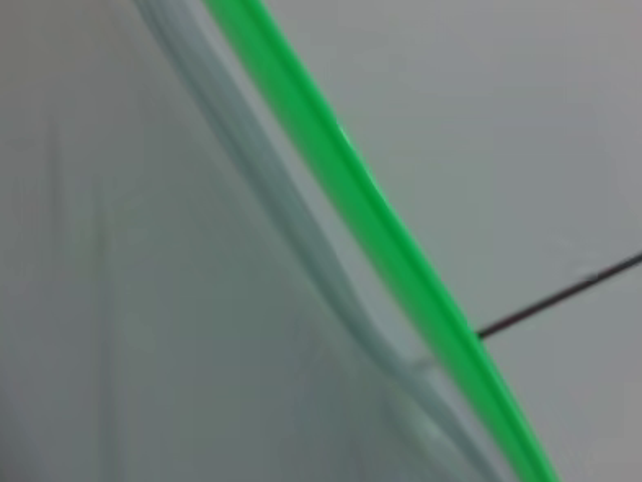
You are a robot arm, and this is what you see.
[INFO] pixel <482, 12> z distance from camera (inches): 16.4
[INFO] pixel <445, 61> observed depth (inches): 16.3
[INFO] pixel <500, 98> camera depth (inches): 16.0
